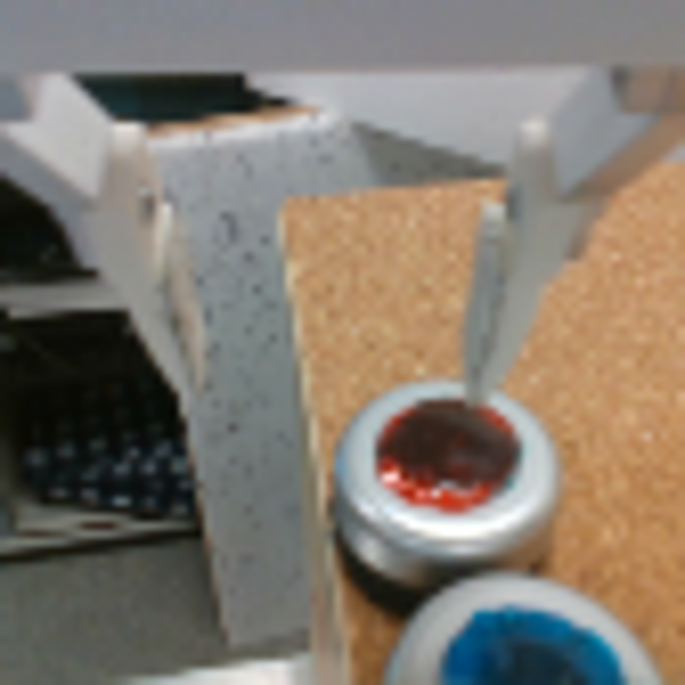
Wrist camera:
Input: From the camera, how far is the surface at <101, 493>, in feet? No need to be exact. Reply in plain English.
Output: I'd say 6 ft.
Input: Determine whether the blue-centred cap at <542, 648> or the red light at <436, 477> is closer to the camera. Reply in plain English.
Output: That's the blue-centred cap.
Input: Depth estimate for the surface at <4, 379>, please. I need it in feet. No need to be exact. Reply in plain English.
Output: Roughly 6 ft.
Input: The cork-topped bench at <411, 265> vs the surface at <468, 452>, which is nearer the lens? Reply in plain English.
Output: That's the surface at <468, 452>.
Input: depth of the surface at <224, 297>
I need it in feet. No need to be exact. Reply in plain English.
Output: Around 4 ft.
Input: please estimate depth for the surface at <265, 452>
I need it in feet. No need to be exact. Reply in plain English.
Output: Around 4 ft.
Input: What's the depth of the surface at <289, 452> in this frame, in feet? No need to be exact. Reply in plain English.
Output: Roughly 4 ft from the viewpoint.
